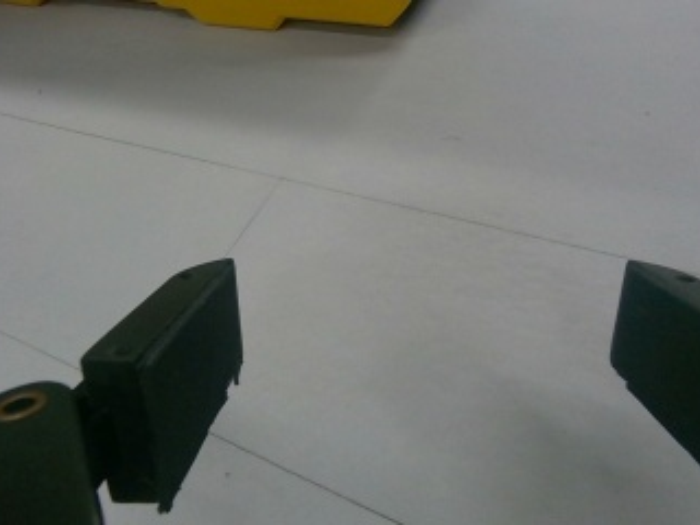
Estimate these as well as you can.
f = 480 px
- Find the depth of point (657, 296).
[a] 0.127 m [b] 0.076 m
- b
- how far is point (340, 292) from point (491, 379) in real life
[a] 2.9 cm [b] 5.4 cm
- b
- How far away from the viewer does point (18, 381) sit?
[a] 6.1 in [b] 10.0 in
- a
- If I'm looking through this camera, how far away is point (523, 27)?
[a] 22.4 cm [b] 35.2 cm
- a
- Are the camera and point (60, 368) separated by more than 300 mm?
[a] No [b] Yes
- a
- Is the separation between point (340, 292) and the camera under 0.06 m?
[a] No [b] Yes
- a
